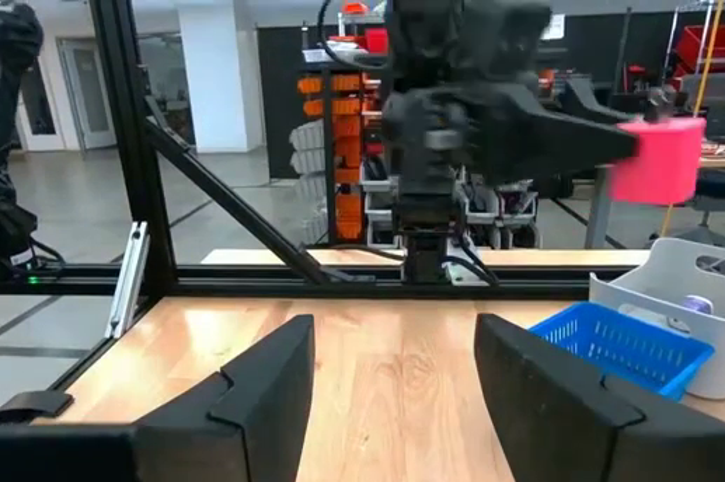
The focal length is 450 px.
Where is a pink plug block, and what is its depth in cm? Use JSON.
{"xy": [654, 177], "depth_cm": 22.3}
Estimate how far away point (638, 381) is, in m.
0.409
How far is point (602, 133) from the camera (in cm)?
23.1
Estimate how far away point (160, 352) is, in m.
0.484
